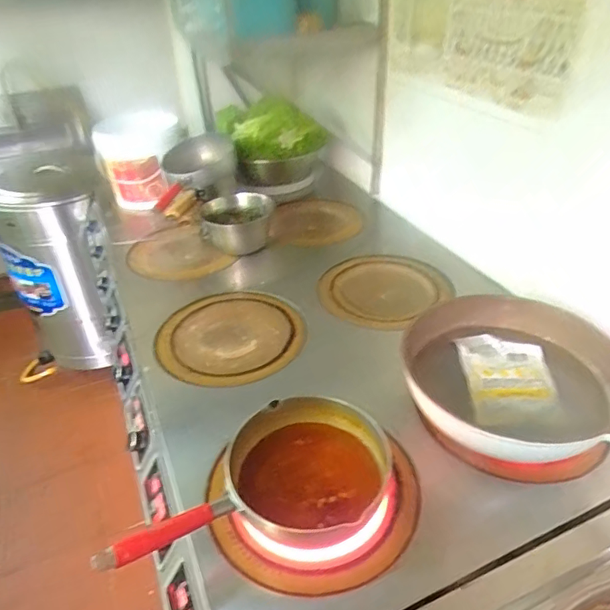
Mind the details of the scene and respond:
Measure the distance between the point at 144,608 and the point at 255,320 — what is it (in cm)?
92.1

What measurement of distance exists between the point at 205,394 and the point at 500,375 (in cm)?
49.3

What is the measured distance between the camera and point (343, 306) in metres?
1.125

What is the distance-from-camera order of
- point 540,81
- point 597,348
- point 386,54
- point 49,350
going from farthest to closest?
point 49,350, point 386,54, point 540,81, point 597,348

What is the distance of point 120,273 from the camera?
4.265 ft

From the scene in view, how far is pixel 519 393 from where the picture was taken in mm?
769

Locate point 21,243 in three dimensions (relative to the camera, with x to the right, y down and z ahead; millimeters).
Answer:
(-982, -215, 1737)

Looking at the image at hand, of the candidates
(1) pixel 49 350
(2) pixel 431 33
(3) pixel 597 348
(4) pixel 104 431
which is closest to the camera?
(3) pixel 597 348

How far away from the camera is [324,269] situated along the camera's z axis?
1175 mm

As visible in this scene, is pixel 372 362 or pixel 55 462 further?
pixel 55 462

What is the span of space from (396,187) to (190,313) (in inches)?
30.99

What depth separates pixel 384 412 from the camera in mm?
916

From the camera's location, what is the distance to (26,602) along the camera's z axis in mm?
1447

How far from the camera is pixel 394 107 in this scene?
136.4cm

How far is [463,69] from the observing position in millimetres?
1073

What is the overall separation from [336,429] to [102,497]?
127.1 centimetres

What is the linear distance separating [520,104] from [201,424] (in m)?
0.837

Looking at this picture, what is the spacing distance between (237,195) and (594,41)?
813mm

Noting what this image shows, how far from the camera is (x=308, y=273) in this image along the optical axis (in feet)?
3.842

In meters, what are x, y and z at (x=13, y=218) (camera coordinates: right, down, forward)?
(-0.987, -0.293, 1.696)

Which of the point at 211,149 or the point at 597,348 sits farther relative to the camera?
the point at 211,149

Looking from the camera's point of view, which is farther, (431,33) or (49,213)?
(49,213)

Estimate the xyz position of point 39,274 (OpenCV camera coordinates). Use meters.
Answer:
(-0.942, -0.108, 1.778)
